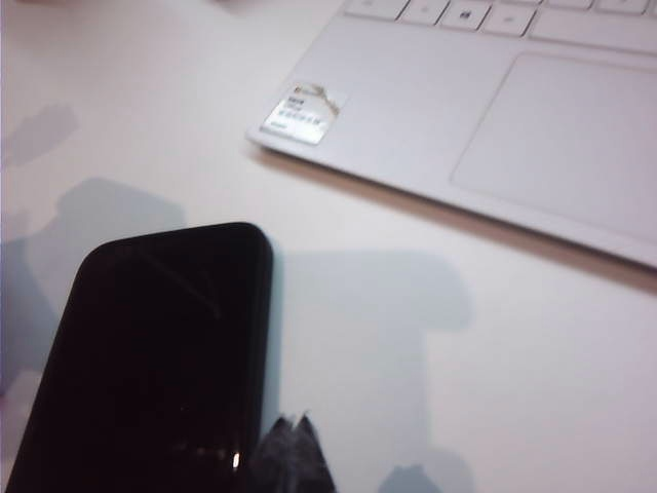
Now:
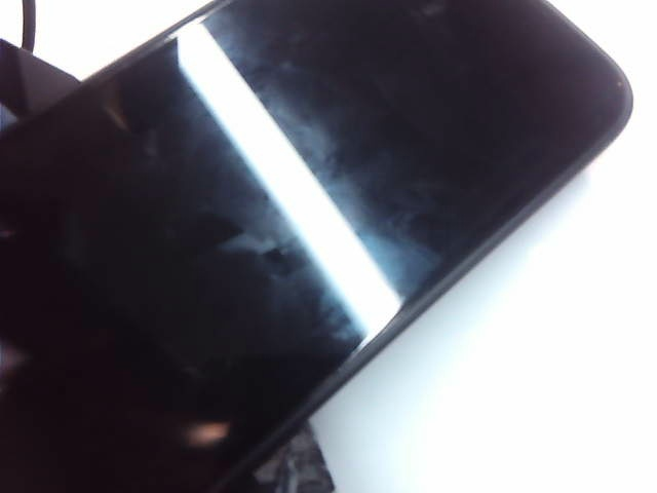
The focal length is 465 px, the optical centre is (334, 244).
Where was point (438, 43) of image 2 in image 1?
[230, 258]
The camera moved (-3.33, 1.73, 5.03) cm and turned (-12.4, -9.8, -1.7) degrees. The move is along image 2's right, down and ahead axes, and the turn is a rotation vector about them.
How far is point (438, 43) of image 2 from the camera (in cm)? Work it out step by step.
Same point in image 1: (230, 258)
Lens distortion: small
Corrected for the turn = (230, 258) rotated by (12.4, 9.8, 1.7) degrees = (312, 155)
Shift in x = 312 − 438 = -126 px
Pixels from centre = 312 − 334 = -22 px
Depth = (focal length × move right − pixels from centre × move ahead) ÷ shift = (465 × (-3.33) − (-22) × 5.03) ÷ (-126) = (-1548.45 − (-110.66)) ÷ (-126) = -1437.79 ÷ (-126) = 11.4 cm
